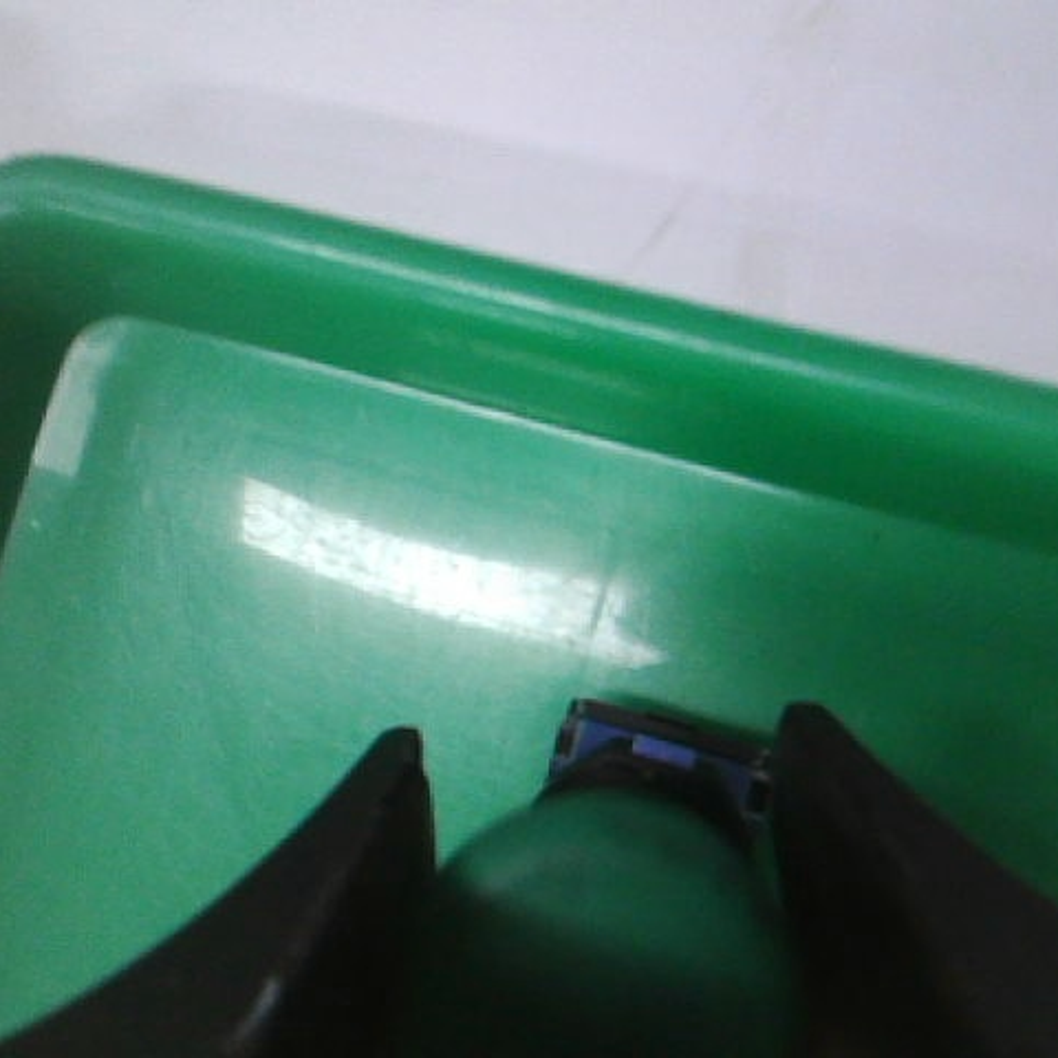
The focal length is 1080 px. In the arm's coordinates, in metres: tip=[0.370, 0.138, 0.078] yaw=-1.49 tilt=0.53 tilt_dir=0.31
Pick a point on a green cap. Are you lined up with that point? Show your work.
Green cap: pixel (620, 929)
Going straight down, the gripper lands at: (618, 801)
Gap right in the picture ≈ 0.002 m
Gap up in the picture ≈ -0.007 m
Picture right, in the arm's axes = (cos(yaw), sin(yaw)) = (cos(-1.49), sin(-1.49)) = (0.081, -0.997)
Picture up, in the arm's axes = (-sin(yaw), cos(yaw)) = (0.997, 0.081)
Move = gap right × picture right + gap up × picture up = 0.002 × (0.081, -0.997) + (-0.007) × (0.997, 0.081) = (-0.007, -0.003) m
New position = tip + move = (0.370, 0.138) + (-0.007, -0.003) = (0.363, 0.135) m
Distance to move = √((-0.007)² + (-0.003)²) = 0.008 m
Lined up (within 0.02 m)? 0.008 < 0.02, so yes
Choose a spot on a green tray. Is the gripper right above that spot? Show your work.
Green tray: pixel (292, 598)
Going straight down, the gripper lands at: (618, 801)
Gap right in the picture ≈ -0.063 m
Gap up in the picture ≈ 0.028 m
Picture right, in the arm's axes = (cos(yaw), sin(yaw)) = (cos(-1.49), sin(-1.49)) = (0.081, -0.997)
Picture up, in the arm's axes = (-sin(yaw), cos(yaw)) = (0.997, 0.081)
Move = gap right × picture right + gap up × picture up = -0.063 × (0.081, -0.997) + 0.028 × (0.997, 0.081) = (0.023, 0.065) m
New position = tip + move = (0.370, 0.138) + (0.023, 0.065) = (0.393, 0.203) m
Distance to move = √(0.023² + 0.065²) = 0.069 m
Lined up (within 0.02 m)? 0.069 ≥ 0.02, so no
